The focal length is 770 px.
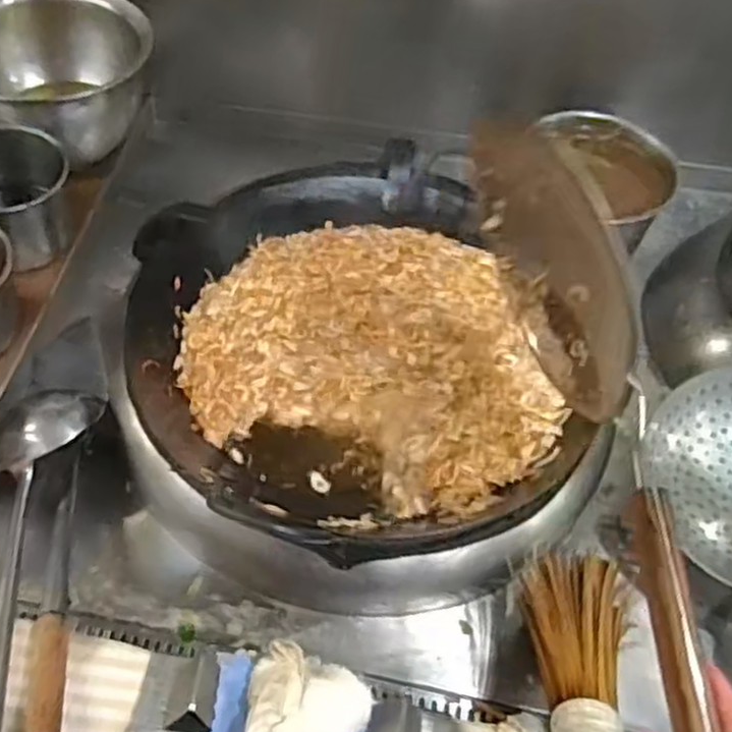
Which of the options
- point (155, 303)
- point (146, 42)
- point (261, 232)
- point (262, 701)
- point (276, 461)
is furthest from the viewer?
point (146, 42)

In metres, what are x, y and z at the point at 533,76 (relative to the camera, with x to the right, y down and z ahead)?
(0.230, -0.410, 1.239)

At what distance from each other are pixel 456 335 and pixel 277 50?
2.379 ft

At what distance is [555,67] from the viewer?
1.218m

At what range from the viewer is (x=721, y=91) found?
1334 millimetres

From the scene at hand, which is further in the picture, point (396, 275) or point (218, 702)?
point (396, 275)

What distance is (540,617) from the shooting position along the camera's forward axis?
667 millimetres

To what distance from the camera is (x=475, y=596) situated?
2.578 ft

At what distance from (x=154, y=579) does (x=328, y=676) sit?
0.833ft

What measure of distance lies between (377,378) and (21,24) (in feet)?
2.307

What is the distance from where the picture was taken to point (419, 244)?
88.3 centimetres

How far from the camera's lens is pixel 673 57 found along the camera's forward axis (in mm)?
1355

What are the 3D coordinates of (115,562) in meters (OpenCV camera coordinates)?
(-0.259, 0.203, 0.740)

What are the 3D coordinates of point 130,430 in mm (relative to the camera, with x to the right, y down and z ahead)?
(-242, 67, 753)

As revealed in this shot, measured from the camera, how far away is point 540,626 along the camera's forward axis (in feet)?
2.167

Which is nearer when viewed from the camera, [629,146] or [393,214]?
[393,214]

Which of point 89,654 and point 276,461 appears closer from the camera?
point 89,654

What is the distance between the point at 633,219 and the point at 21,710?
83.6 centimetres

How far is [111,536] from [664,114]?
3.665ft

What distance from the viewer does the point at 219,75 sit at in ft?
4.045

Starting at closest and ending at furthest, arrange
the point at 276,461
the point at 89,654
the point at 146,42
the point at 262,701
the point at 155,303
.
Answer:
the point at 262,701
the point at 89,654
the point at 276,461
the point at 155,303
the point at 146,42

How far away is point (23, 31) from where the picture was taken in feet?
3.349

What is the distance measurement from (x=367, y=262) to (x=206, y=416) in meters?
0.257
